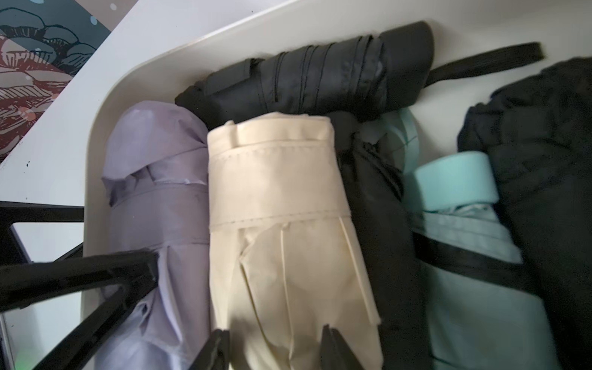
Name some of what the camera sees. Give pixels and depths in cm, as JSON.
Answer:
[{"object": "box", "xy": [94, 139], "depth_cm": 15.8}]

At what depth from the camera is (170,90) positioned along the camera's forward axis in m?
0.17

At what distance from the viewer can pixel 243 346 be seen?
0.284ft

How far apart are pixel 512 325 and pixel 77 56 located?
517mm

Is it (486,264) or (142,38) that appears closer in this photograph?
(486,264)

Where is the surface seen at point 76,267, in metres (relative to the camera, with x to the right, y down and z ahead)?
(-0.080, 0.028, 0.083)

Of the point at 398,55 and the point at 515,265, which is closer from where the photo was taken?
the point at 515,265

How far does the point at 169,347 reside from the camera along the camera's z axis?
86 mm

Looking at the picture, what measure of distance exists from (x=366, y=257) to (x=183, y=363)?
85mm

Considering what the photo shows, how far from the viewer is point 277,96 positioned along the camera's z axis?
0.15 m

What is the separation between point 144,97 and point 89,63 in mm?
208

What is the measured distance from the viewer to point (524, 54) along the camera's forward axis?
17.1 centimetres

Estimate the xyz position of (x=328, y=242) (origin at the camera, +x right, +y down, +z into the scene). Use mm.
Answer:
(12, 21, 99)

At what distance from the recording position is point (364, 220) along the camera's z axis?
121mm

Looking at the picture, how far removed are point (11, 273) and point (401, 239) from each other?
151 millimetres

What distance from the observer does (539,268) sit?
0.365 feet

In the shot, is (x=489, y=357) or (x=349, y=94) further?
(x=349, y=94)

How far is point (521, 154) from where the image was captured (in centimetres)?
12.1
